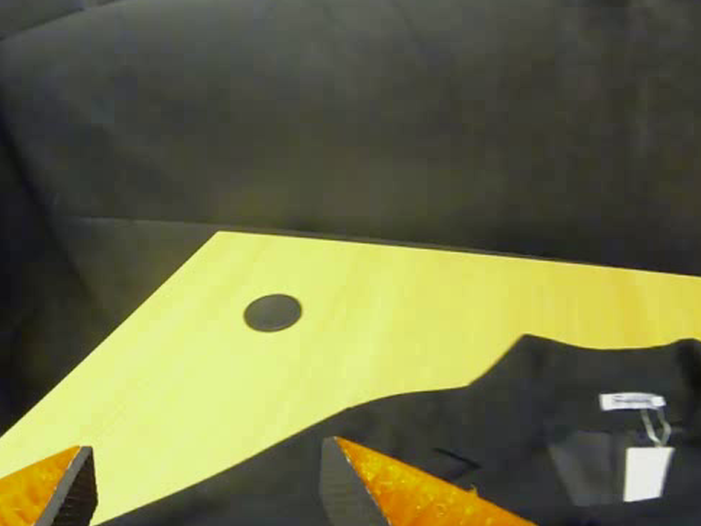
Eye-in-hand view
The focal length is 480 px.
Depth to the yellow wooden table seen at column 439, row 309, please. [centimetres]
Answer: 41.5
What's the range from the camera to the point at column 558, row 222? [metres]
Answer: 0.517
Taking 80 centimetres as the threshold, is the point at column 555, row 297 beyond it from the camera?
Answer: No
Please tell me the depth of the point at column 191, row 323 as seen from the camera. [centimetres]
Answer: 41.0
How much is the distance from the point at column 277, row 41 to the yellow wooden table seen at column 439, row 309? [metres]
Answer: 0.361
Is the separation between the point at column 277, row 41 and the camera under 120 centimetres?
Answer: Yes
